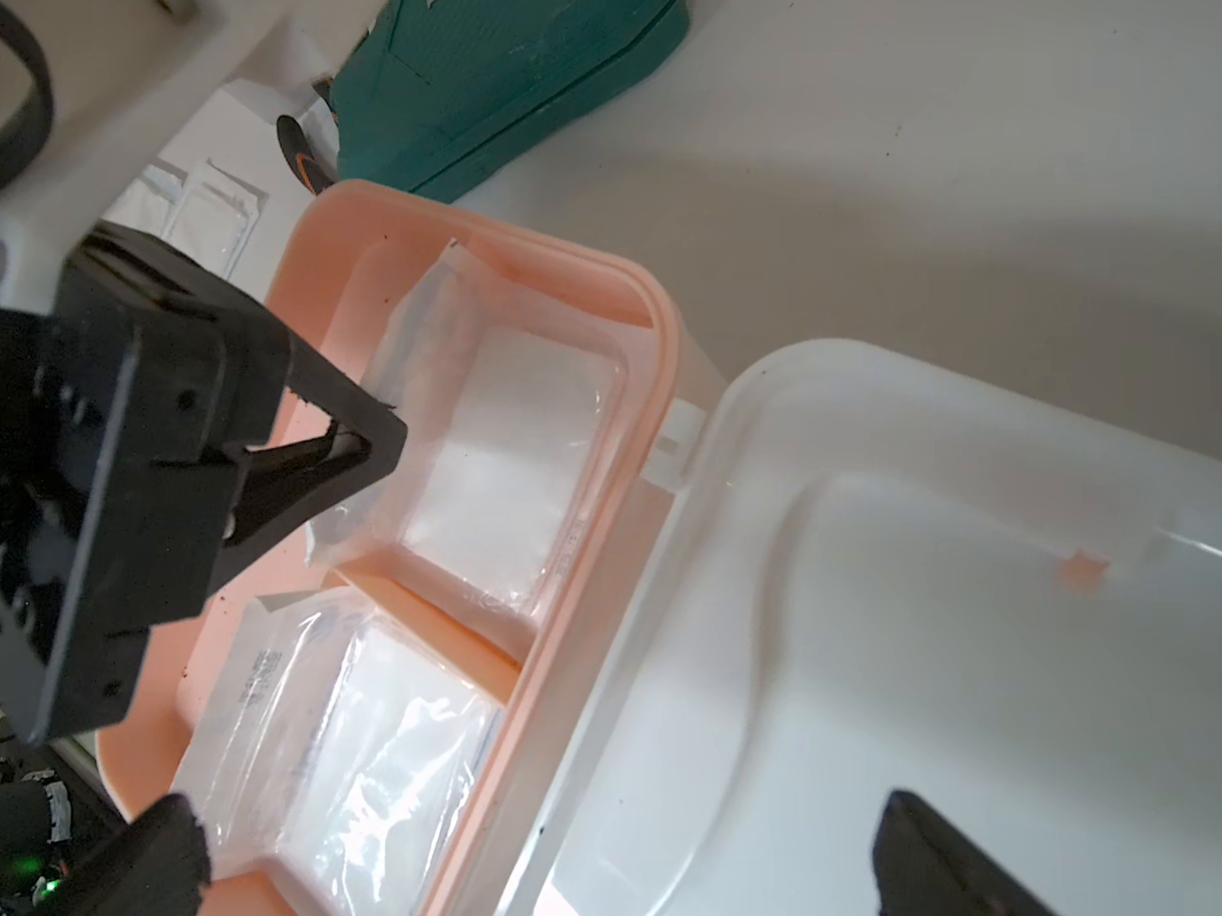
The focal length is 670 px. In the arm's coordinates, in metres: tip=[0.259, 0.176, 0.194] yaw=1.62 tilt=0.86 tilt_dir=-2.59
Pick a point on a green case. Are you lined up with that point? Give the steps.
Green case: pixel (533, 15)
Spot straight below the gripper: (708, 751)
Error right in the image ≈ -0.072 m
Error up in the image ≈ 0.290 m
Image right, in the arm's axes = (cos(yaw), sin(yaw)) = (cos(1.62), sin(1.62)) = (-0.049, 0.999)
Image up, in the arm's axes = (-sin(yaw), cos(yaw)) = (-0.999, -0.049)
Move = error right × image right + error up × image up = -0.072 × (-0.049, 0.999) + 0.290 × (-0.999, -0.049) = (-0.286, -0.086) m
New position = tip + move = (0.259, 0.176) + (-0.286, -0.086) = (-0.027, 0.090) m
Distance to move = √((-0.286)² + (-0.086)²) = 0.299 m
Lined up (within 0.02 m)? 0.299 ≥ 0.02, so no
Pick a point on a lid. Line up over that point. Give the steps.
Lid: pixel (1155, 704)
Spot straight below the gripper: (708, 751)
Error right in the image ≈ 0.112 m
Error up in the image ≈ 0.010 m
Image right, in the arm's axes = (cos(yaw), sin(yaw)) = (cos(1.62), sin(1.62)) = (-0.049, 0.999)
Image up, in the arm's axes = (-sin(yaw), cos(yaw)) = (-0.999, -0.049)
Move = error right × image right + error up × image up = 0.112 × (-0.049, 0.999) + 0.010 × (-0.999, -0.049) = (-0.015, 0.111) m
New position = tip + move = (0.259, 0.176) + (-0.015, 0.111) = (0.244, 0.287) m
Distance to move = √((-0.015)² + 0.111²) = 0.112 m
Already lined up (within 0.02 m)? 0.112 ≥ 0.02, so no
